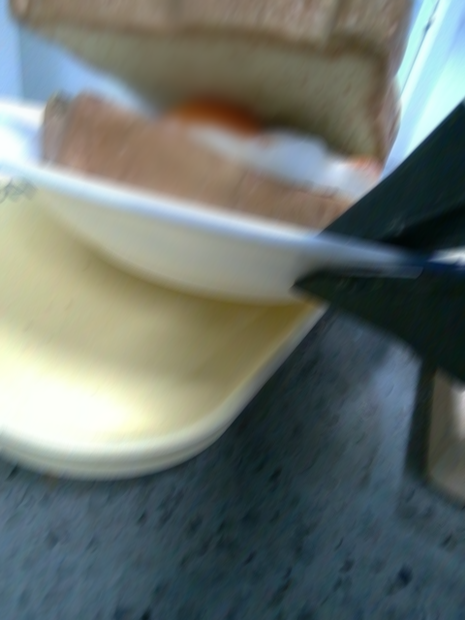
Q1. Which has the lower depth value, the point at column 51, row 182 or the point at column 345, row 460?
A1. The point at column 51, row 182 is closest.

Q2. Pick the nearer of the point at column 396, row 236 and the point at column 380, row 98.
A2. The point at column 396, row 236, by the look of it.

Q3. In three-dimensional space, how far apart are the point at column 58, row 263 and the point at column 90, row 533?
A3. Roughly 9.2cm in a straight line.

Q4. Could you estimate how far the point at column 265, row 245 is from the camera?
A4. Roughly 7.0cm from the viewpoint.

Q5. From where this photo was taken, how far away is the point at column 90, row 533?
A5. About 8.2cm from the camera.

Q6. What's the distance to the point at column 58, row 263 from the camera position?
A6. It's 13.8cm away.

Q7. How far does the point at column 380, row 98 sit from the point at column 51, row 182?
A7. Roughly 9.0cm.

